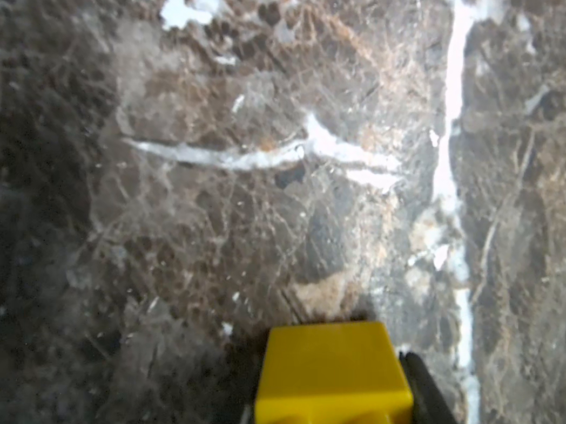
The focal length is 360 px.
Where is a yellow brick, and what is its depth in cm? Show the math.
Location: (332, 396)
Endpoints: (255, 408), (412, 397)
Span in pixels = √((412 - 255)² + (408 - 397)²) = 157 px
True span ≈ 3.2 cm
Depth = focal length × true span / span in pixels = 360 × 3.2 / 157 = 7.3 cm
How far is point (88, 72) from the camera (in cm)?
8.6
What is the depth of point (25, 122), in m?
0.084
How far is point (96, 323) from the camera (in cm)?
9.0
